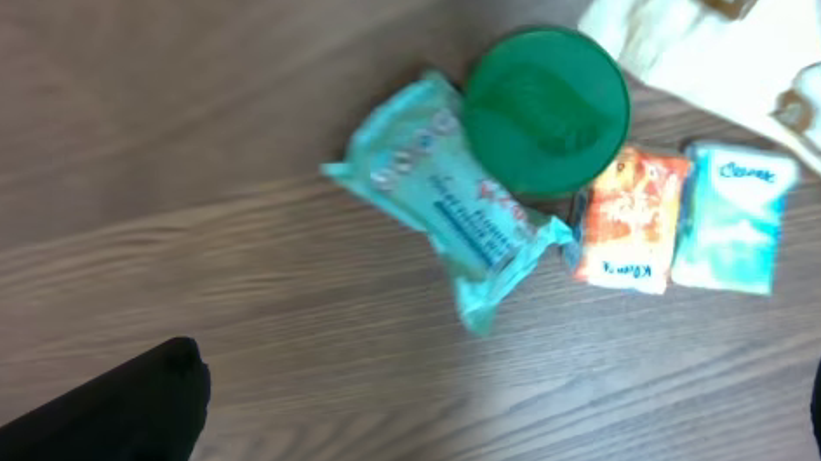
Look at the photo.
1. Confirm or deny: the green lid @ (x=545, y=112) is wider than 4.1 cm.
yes
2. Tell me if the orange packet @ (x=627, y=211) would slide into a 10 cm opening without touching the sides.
yes
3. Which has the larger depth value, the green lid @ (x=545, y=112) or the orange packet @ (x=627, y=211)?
the orange packet
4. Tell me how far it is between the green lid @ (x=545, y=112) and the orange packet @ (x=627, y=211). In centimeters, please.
about 9.4 cm
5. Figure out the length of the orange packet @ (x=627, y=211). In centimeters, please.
about 7.4 cm
